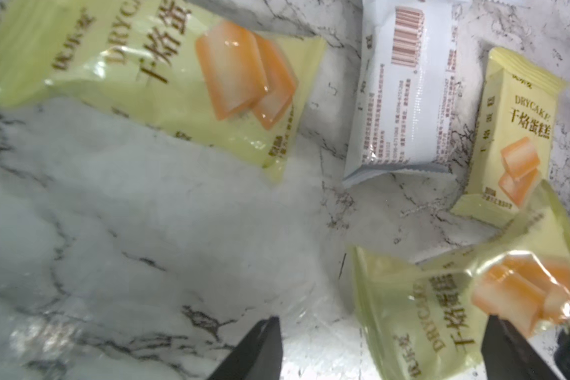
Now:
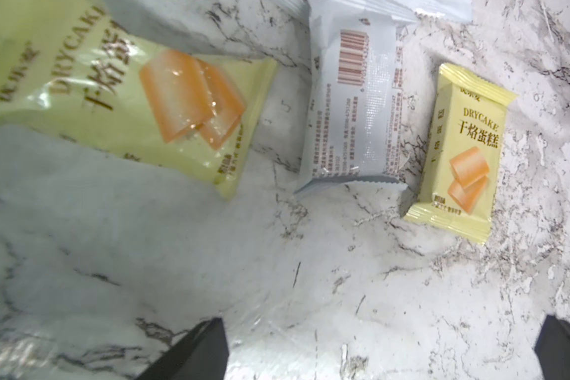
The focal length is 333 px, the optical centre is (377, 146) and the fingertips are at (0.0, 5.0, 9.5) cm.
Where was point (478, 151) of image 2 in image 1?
[529, 142]
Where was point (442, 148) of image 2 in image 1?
[493, 137]
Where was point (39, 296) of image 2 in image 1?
[87, 279]
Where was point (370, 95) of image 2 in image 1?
[423, 77]
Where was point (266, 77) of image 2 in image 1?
[315, 57]
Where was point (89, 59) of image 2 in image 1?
[146, 28]
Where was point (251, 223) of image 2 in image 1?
[298, 211]
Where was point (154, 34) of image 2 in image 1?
[206, 6]
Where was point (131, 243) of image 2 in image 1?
[178, 227]
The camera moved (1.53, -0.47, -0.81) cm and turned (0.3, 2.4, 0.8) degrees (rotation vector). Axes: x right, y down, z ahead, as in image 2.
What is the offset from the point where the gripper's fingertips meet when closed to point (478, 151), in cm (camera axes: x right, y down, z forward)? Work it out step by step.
Same point in image 1: (529, 142)
Lens distortion: small
With the camera's turn undone = (529, 142) rotated by (-0.3, -2.4, -0.8) degrees = (512, 142)
Parallax in x = 512 - 478 = 34 px
Pixels from centre = 512 - 377 = 135 px
Depth = (focal length * move right - pixels from centre * move ahead) / parallax = (333 * 1.53 - 135 * (-0.81)) / 34 = (509.49 - (-109.35)) / 34 = 618.84 / 34 = 18.2 cm
Right of the camera = (x - centre x) * depth / focal length = (478 - 377) * 18.2 / 333 = 5.5 cm
Down from the camera = (y - centre y) * depth / focal length = (151 - 146) * 18.2 / 333 = 0.3 cm
From the fingertips = (right, down, depth) - fingertips = (5.5, 0.3, 18.2) - (0.0, 5.0, 9.5) = (5.5, -4.7, 8.7) cm
Is that point where the fingertips would close? no
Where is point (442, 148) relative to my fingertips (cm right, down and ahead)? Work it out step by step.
Same point in image 1: (493, 137)
Lens distortion: small
With the camera's turn undone = (493, 137) rotated by (-0.3, -2.4, -0.8) degrees = (477, 137)
Parallax in x = 477 - 442 = 35 px
Pixels from centre = 477 - 377 = 100 px
Depth = (focal length * move right - pixels from centre * move ahead) / parallax = (333 * 1.53 - 100 * (-0.81)) / 35 = (509.49 - (-81)) / 35 = 590.49 / 35 = 16.9 cm
Right of the camera = (x - centre x) * depth / focal length = (442 - 377) * 16.9 / 333 = 3.3 cm
Down from the camera = (y - centre y) * depth / focal length = (148 - 146) * 16.9 / 333 = 0.1 cm
From the fingertips = (right, down, depth) - fingertips = (3.3, 0.1, 16.9) - (0.0, 5.0, 9.5) = (3.3, -4.9, 7.4) cm
Is that point where the fingertips would close? no
